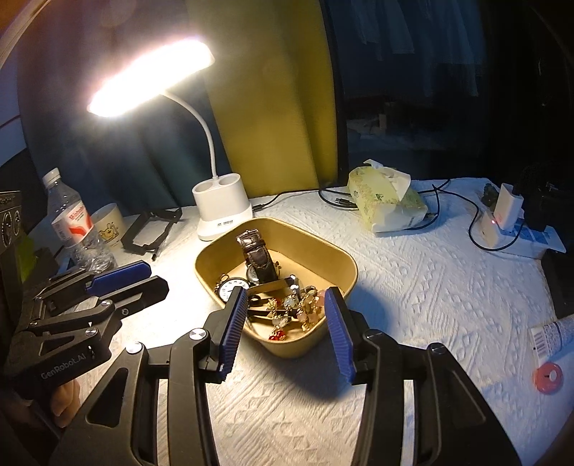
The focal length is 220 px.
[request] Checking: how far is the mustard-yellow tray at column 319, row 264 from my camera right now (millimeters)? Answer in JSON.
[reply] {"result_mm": 237}
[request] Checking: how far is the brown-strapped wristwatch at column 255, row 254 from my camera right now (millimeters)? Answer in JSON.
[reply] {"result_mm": 209}
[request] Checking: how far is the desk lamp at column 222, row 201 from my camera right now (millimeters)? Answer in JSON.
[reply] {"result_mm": 361}
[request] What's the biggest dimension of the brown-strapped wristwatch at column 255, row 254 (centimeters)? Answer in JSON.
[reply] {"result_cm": 5.6}
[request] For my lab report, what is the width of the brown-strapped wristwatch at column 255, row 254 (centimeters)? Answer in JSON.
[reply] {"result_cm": 2.3}
